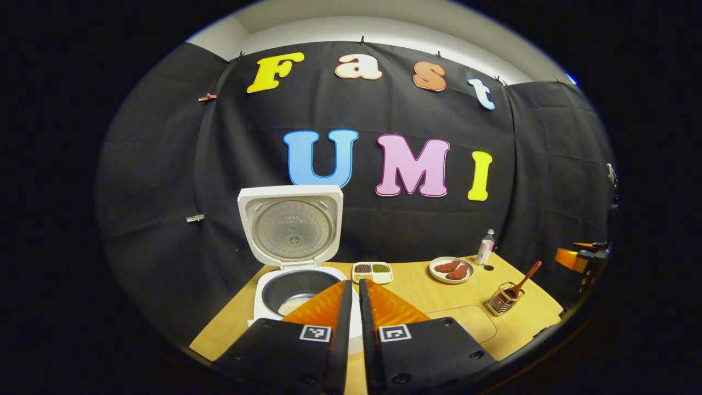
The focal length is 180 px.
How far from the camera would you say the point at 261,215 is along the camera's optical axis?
0.38 metres

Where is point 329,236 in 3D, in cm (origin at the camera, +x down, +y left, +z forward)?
(10.7, 5.7, 45.9)

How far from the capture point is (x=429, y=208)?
2.607 feet

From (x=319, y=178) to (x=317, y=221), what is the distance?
376 mm

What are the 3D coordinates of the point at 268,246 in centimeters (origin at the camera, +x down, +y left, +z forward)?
(13.3, 21.5, 40.7)

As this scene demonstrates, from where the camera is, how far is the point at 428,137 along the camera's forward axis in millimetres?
723

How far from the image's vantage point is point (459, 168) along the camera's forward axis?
0.75 m

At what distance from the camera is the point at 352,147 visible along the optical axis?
0.74 meters

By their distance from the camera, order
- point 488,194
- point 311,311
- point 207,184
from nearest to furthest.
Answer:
point 311,311 → point 207,184 → point 488,194

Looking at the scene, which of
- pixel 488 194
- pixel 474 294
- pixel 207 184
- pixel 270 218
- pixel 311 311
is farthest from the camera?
pixel 488 194

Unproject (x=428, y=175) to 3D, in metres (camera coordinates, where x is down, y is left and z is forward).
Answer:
(-0.137, -0.364, 0.760)

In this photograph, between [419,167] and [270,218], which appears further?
[419,167]

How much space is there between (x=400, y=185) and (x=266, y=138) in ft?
2.25

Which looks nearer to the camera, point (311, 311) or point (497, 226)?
point (311, 311)

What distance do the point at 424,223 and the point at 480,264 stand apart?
1.278ft

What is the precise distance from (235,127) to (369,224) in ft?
2.90

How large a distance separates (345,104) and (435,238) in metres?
0.88

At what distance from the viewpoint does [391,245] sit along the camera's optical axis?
0.83 meters

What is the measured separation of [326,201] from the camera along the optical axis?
1.360ft

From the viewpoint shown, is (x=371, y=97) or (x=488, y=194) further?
(x=488, y=194)

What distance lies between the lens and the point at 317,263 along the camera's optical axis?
0.47m

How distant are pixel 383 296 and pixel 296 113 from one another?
85.4cm

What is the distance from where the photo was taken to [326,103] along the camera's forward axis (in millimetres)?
693
